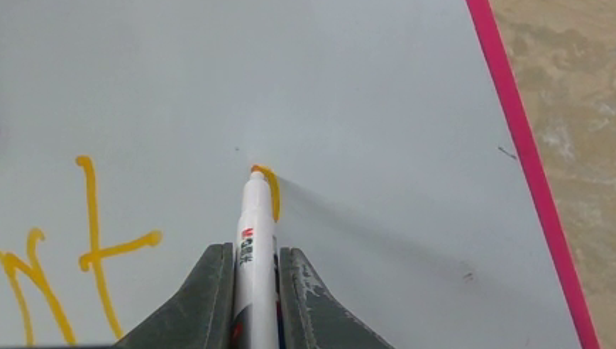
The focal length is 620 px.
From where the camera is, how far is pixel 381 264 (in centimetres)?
19.8

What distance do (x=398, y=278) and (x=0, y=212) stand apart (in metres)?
0.126

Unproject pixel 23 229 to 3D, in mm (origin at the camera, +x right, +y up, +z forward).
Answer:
(-88, -17, 185)

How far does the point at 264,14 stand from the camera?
0.559 feet

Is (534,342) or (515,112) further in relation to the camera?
(534,342)

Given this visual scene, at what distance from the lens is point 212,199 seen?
18.7cm

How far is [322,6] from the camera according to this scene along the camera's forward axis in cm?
17.1

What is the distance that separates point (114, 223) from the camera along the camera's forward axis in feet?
0.613

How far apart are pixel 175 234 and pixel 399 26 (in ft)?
0.300

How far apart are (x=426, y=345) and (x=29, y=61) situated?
0.503ft

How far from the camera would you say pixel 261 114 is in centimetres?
18.0

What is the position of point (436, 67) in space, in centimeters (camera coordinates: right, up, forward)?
(3.6, 3.1, 17.9)

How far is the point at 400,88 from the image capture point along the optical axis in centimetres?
18.0

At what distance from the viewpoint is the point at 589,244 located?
1.045ft

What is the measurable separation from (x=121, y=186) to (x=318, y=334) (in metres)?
0.110

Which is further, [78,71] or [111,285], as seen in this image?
[111,285]

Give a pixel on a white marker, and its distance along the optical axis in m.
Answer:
(257, 226), 0.146 m
